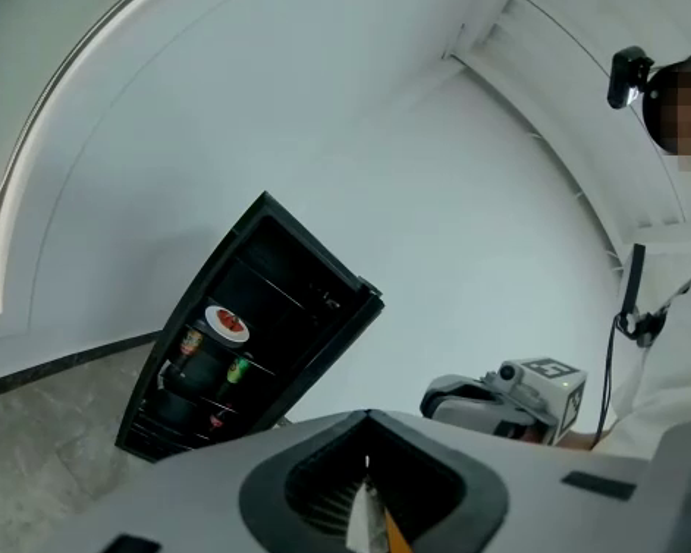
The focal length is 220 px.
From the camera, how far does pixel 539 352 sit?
111.0 cm

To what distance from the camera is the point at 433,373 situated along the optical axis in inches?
42.34

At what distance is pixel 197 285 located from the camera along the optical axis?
1.602ft

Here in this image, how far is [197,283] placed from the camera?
488 mm

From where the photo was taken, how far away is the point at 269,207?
0.484 meters

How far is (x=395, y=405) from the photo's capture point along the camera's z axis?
3.500 ft
